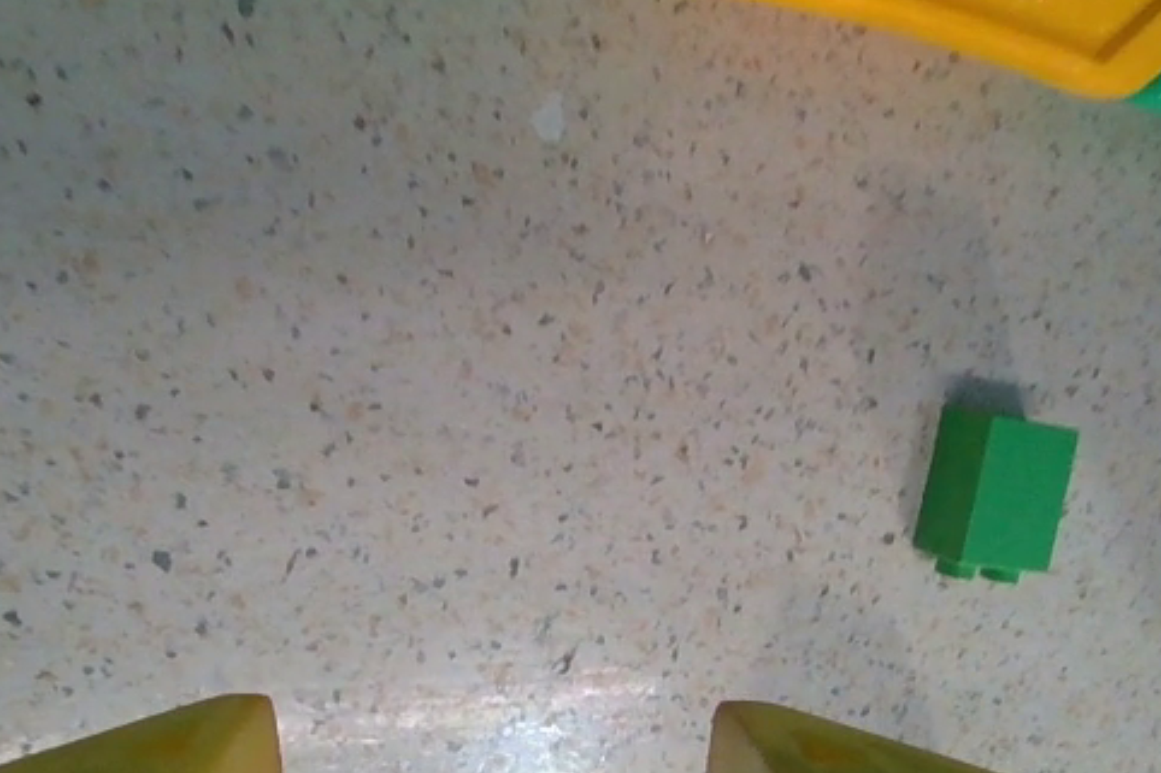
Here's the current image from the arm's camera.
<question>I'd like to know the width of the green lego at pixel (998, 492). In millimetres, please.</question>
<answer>36 millimetres</answer>
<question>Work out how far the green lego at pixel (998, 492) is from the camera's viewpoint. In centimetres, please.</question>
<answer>23.1 centimetres</answer>
